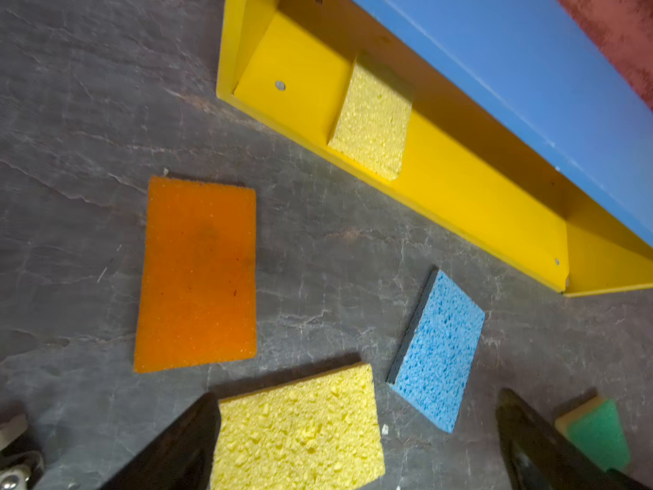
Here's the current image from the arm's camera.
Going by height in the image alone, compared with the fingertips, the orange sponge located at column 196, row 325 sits higher.
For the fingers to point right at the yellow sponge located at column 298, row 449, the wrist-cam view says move down.
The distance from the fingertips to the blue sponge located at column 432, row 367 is 203 mm.
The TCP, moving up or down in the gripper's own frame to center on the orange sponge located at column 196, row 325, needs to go 42 mm down.
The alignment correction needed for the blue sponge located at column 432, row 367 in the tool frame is 70 mm right and 137 mm down.
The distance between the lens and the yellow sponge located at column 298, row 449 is 202 mm.
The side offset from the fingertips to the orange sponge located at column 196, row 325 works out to 102 mm left.
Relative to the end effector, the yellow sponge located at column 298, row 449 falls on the left.
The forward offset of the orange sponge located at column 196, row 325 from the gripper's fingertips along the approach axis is 81 mm.
